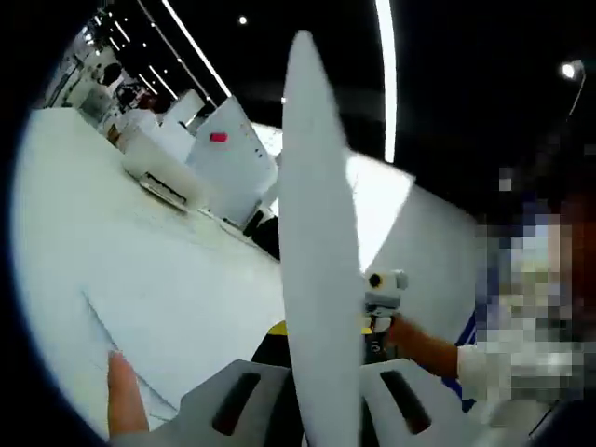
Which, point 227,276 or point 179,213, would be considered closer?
point 227,276

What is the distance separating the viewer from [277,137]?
12.437ft

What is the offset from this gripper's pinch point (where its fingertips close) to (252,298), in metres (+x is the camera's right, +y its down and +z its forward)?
(-0.133, 0.113, 0.278)

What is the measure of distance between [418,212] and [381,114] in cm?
154.7

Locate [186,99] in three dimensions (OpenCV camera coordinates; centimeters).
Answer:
(-330.2, -326.6, 352.7)

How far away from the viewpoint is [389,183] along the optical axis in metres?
2.900

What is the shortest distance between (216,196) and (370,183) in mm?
2364

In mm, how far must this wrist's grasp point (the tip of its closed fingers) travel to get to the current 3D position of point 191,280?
256

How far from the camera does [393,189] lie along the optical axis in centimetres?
285.4

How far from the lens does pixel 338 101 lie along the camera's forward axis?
100.32 inches

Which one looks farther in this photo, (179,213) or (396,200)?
(396,200)

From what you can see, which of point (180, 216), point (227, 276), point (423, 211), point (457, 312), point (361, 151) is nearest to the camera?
point (227, 276)

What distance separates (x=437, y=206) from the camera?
8.625 ft

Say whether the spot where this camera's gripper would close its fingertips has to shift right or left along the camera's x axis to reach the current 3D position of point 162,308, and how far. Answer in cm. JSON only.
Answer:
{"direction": "left", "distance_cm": 17.1}

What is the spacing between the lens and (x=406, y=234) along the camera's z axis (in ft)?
8.403

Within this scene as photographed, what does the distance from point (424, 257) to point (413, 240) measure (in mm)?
282

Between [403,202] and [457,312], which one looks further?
[403,202]

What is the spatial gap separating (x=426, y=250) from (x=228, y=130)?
2672 millimetres

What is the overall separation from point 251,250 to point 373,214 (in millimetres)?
2128

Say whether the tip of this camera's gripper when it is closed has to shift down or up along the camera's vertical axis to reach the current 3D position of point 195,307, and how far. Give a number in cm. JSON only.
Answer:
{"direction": "down", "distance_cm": 6.3}

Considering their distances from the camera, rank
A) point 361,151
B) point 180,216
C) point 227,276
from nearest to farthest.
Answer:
point 227,276 → point 180,216 → point 361,151

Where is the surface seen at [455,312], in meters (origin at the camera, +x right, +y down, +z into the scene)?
(1.906, 1.174, 1.934)

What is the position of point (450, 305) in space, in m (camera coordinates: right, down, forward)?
(1.829, 1.085, 2.005)

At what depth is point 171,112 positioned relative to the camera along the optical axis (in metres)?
3.385

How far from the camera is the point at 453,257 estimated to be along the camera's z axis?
2.257 m

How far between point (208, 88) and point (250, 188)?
4426 mm

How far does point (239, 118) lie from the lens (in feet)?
3.371
